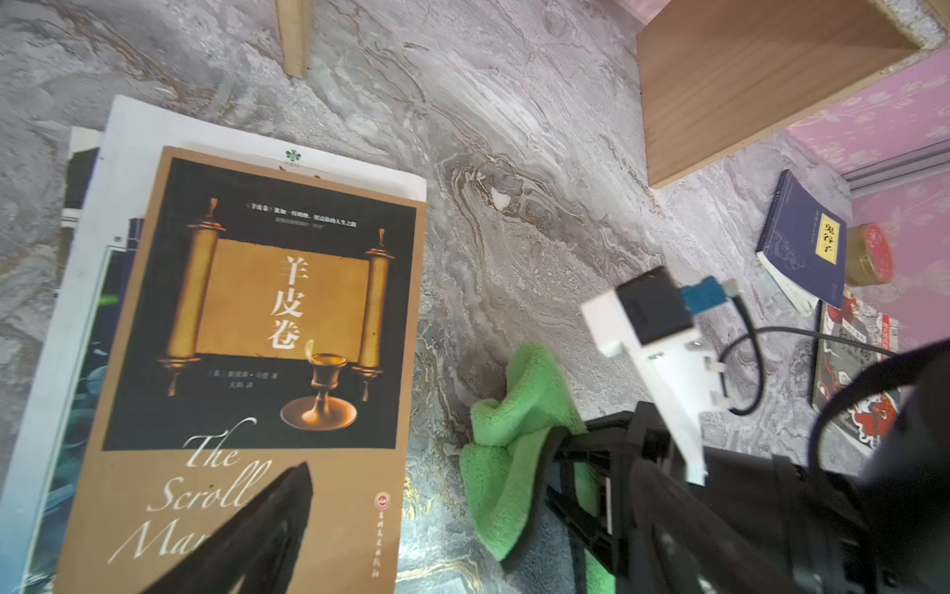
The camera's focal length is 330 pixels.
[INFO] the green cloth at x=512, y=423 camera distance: 20.1 centimetres
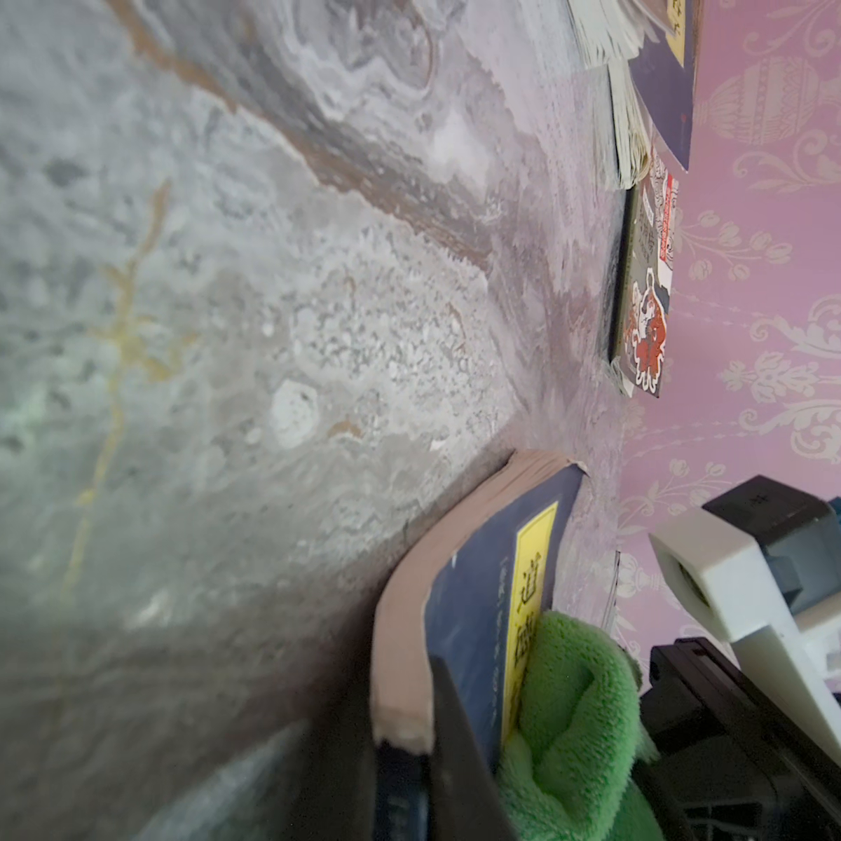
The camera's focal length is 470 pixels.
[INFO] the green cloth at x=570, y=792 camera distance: 14.1 centimetres
